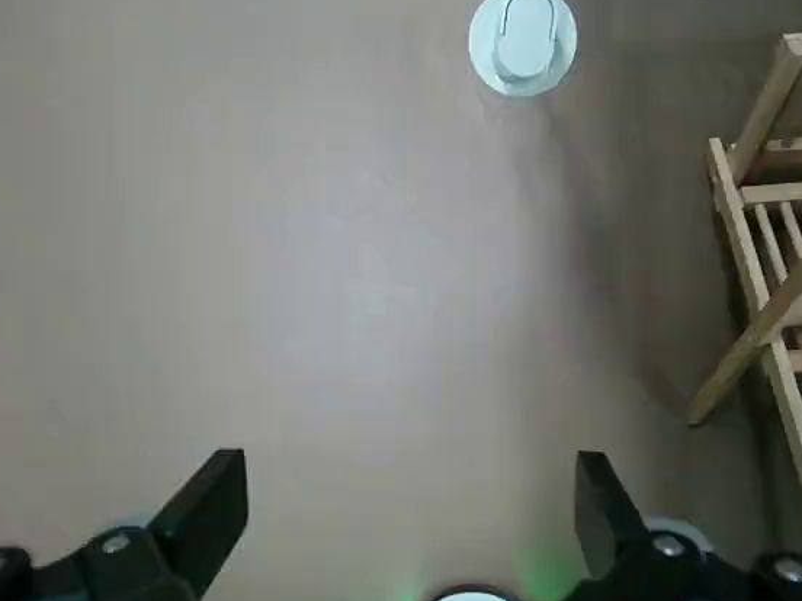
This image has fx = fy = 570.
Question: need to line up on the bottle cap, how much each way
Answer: 4.5 centimetres to the right / 15.7 centimetres up

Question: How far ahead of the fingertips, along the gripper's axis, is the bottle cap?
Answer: about 15.8 centimetres

